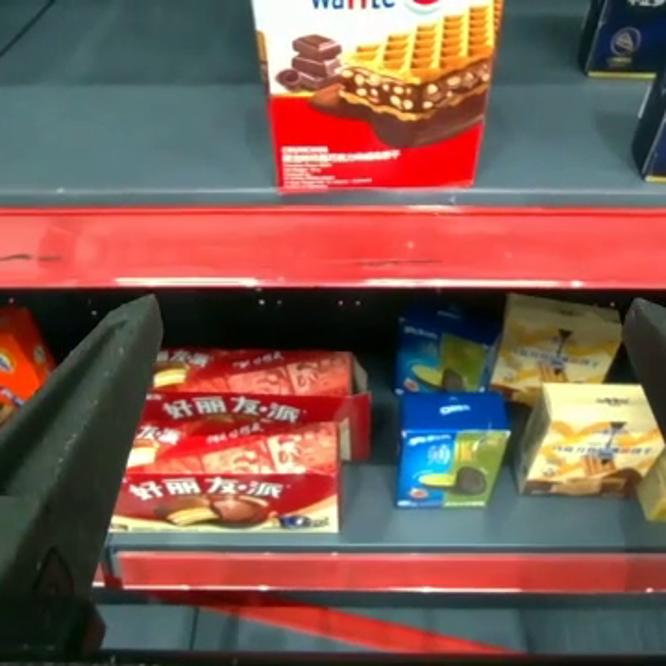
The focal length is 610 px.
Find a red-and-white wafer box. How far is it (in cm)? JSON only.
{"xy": [374, 91], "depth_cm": 22.9}
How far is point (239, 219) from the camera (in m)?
0.256
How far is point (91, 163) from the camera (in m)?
0.278
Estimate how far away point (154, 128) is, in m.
0.301
